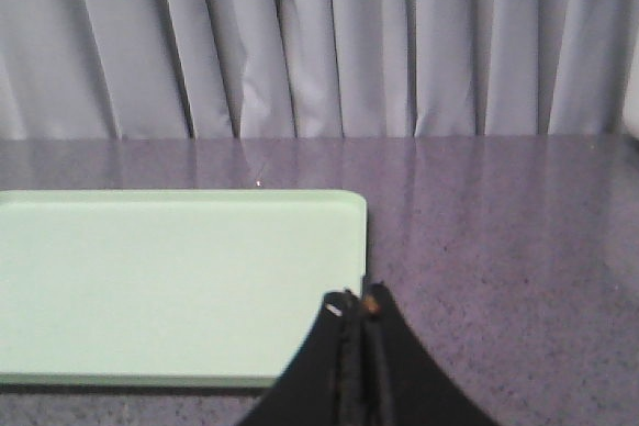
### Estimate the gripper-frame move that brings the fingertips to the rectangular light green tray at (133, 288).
left by 15.2 centimeters, down by 12.8 centimeters and forward by 22.6 centimeters

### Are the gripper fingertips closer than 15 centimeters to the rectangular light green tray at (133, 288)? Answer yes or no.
no

